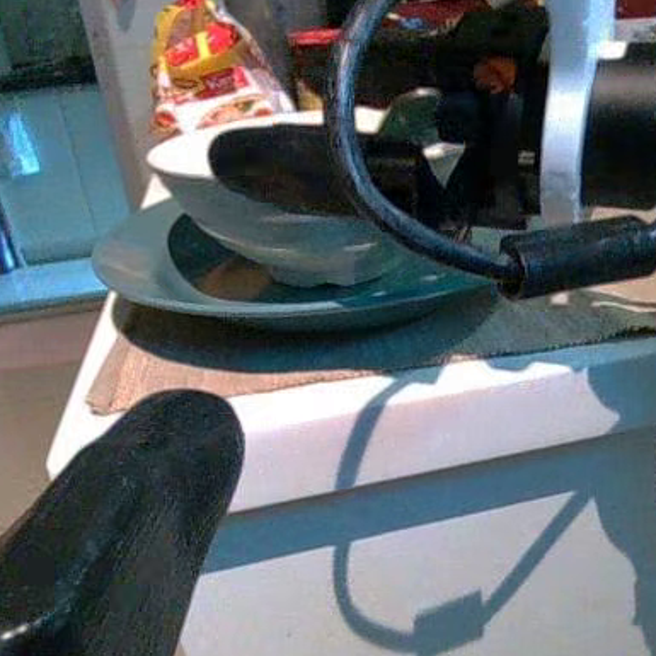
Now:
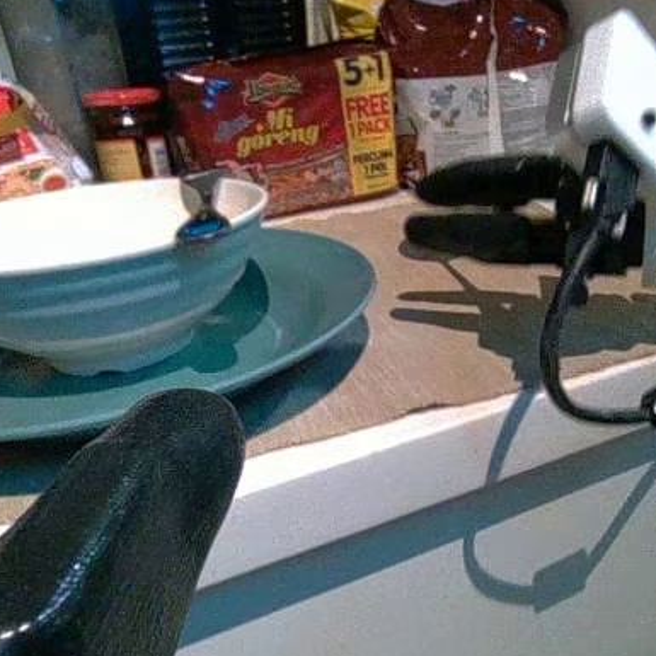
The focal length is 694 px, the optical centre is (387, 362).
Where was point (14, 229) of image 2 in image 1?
hidden
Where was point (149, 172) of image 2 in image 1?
hidden
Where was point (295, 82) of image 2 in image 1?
hidden
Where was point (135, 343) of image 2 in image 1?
[352, 252]
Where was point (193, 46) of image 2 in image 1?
out of view
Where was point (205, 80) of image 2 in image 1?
[407, 18]
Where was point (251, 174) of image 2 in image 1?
hidden
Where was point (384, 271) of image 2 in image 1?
hidden
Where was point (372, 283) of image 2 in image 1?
hidden
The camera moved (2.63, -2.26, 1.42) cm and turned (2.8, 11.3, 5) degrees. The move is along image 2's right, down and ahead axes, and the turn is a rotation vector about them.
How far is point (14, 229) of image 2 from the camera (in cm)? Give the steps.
Same point in image 1: hidden, so can't triangulate
Depth ~ 35.7 cm
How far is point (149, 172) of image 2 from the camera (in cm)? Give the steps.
Same point in image 1: hidden, so can't triangulate
Depth ~ 59.3 cm
